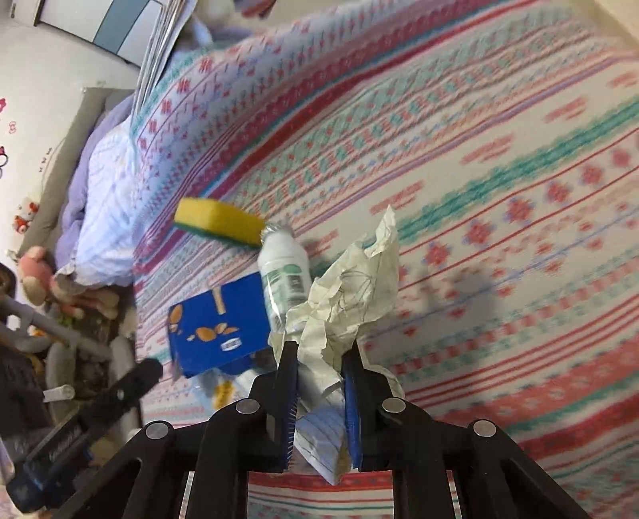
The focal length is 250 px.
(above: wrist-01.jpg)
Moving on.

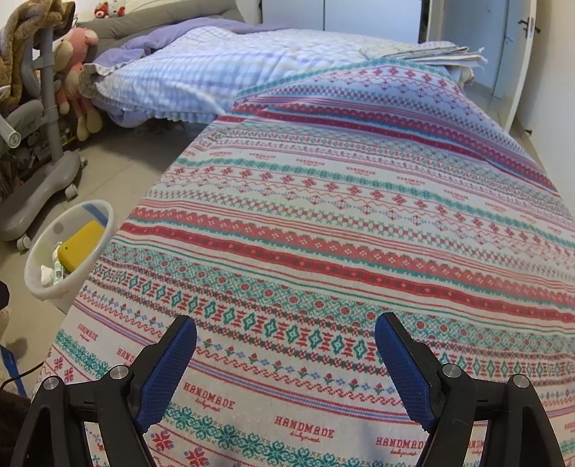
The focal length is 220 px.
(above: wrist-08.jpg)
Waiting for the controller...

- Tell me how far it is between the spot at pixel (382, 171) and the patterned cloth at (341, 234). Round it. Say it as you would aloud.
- Thirteen centimetres
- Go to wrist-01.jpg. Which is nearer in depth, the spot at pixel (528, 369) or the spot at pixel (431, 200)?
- The spot at pixel (528, 369)
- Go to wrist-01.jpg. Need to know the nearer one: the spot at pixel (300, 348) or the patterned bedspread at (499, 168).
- The spot at pixel (300, 348)
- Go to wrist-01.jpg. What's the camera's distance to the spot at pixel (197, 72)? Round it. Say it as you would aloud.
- Nineteen centimetres
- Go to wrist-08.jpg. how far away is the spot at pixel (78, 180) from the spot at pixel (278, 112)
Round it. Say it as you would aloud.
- One hundred ten centimetres
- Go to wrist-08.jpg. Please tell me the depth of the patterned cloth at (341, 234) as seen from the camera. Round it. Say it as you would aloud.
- Twenty-four centimetres
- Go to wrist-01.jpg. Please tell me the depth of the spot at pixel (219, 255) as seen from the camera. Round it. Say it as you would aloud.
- Twenty-nine centimetres
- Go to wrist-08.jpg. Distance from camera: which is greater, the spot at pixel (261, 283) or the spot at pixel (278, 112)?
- The spot at pixel (278, 112)
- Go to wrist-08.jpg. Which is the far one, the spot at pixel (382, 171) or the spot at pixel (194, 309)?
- The spot at pixel (382, 171)
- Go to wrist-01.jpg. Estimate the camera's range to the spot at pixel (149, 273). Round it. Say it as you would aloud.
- Thirty-nine centimetres
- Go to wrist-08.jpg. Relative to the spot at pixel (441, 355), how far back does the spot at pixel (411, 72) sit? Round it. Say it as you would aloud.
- Fourteen centimetres
